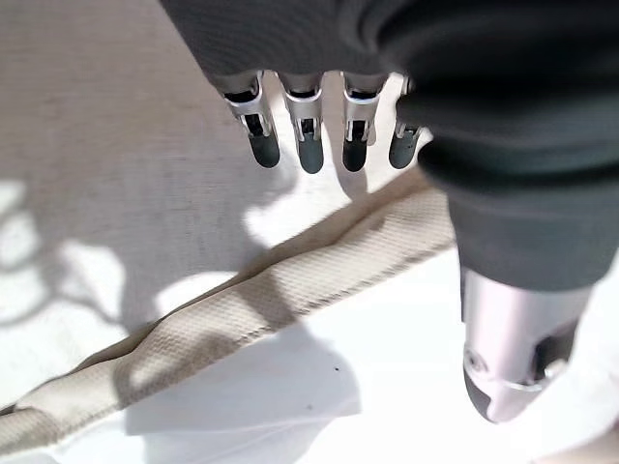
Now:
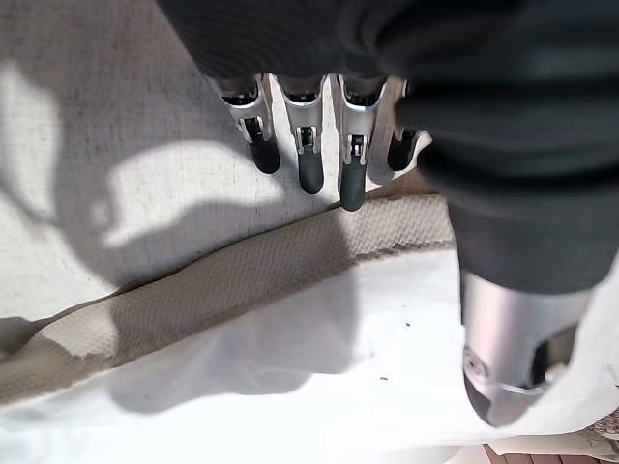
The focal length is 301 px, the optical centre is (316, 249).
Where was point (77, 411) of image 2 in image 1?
out of view
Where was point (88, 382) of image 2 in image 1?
out of view
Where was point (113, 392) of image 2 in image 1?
out of view
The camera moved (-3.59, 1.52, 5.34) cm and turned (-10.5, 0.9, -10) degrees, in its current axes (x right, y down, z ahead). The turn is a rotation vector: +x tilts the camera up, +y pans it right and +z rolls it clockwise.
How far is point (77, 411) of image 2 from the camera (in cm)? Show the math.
Match in image 1: out of view, so can't triangulate
Estimated depth ≈ 16.9 cm
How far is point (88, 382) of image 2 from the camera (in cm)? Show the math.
Match in image 1: out of view, so can't triangulate
Estimated depth ≈ 15.8 cm
